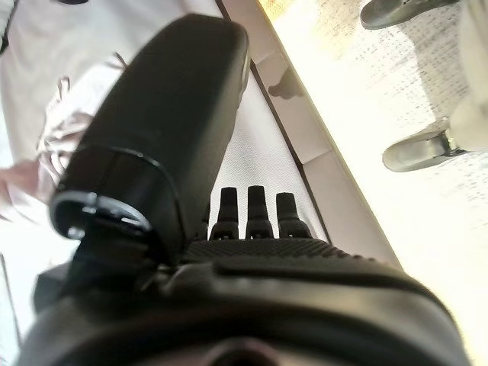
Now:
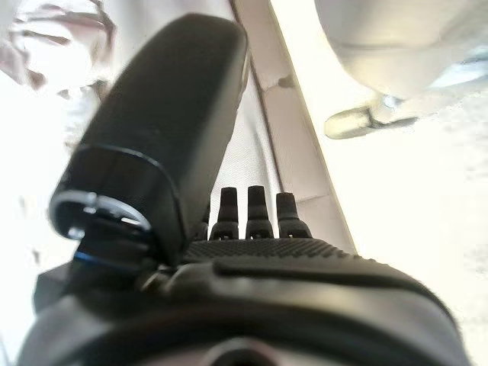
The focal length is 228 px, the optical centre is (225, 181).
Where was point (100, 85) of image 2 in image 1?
hidden
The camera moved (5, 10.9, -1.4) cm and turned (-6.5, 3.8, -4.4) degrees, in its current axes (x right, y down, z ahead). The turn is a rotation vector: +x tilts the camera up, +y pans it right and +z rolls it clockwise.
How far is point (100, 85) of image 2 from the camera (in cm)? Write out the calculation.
In image 1: hidden, so can't triangulate
Depth by eye: about 35.5 cm
